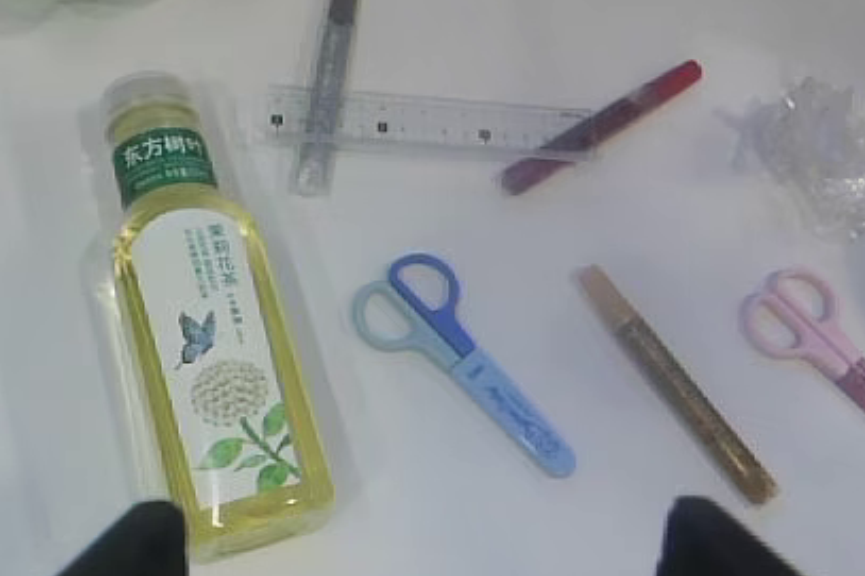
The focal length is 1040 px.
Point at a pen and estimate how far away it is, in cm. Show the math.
Pixel: (674, 385)
Edge pixels: (581, 270), (766, 498)
Size in the image = sqrt((766 - 581)^2 + (498 - 270)^2) = 294 px
True size: about 12.9 cm
Distance = focal length * true size / size in the image = 1040 * 12.9 / 294 = 45.6 cm
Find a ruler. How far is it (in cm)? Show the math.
Pixel: (372, 120)
Edge pixels: (262, 114), (559, 135)
Size in the image = sqrt((559 - 262)^2 + (135 - 114)^2) = 298 px
True size: about 14.6 cm
Distance = focal length * true size / size in the image = 1040 * 14.6 / 298 = 51.0 cm
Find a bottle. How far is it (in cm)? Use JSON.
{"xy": [241, 449], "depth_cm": 37.8}
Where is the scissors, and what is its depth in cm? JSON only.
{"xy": [434, 332], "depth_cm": 46.7}
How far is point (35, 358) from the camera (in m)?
0.44
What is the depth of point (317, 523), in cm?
41.0
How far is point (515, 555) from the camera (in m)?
0.44
